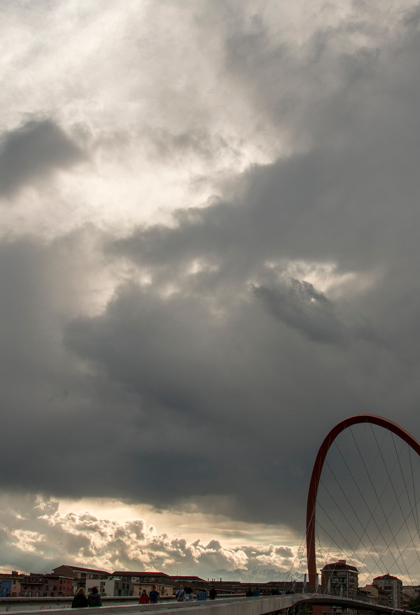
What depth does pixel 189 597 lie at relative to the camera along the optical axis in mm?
30269

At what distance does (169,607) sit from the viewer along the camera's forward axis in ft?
67.3

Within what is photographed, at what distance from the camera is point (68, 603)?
20.5m

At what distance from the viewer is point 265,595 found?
5662 cm

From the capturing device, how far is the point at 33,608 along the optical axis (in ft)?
60.1

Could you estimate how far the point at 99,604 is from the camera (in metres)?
20.4

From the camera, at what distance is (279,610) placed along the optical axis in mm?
48051

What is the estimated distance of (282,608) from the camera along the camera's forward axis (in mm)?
47844

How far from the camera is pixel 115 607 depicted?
17765 millimetres
